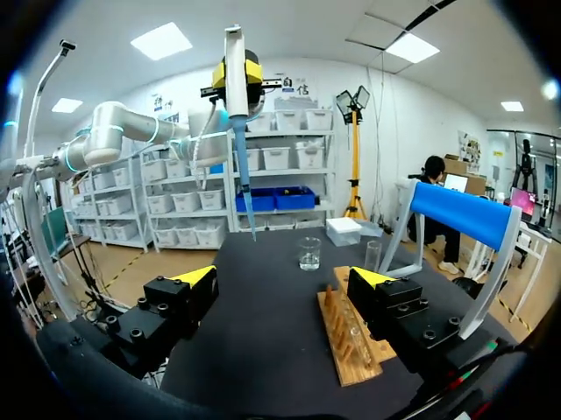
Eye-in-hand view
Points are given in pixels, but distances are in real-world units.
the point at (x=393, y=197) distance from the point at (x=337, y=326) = 9.6 feet
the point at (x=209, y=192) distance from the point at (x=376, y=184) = 7.6 feet
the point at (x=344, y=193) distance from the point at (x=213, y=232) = 6.0 feet
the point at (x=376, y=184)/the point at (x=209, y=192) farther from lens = the point at (x=376, y=184)
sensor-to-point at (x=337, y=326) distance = 0.9 feet
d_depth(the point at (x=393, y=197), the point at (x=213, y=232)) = 2.1 feet
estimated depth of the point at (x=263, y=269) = 1.8 feet
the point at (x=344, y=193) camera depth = 8.4 feet
